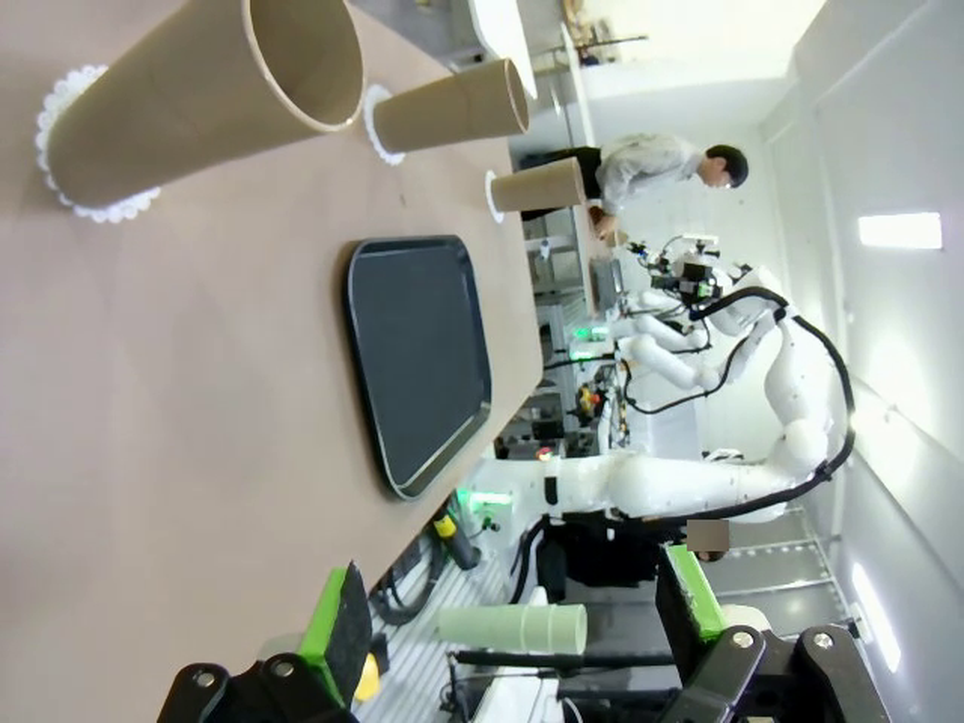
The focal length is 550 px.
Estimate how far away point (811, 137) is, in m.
3.137
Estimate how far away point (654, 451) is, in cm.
249.7
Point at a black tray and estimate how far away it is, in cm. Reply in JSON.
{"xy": [416, 335], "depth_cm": 61.4}
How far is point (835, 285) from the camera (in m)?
3.279
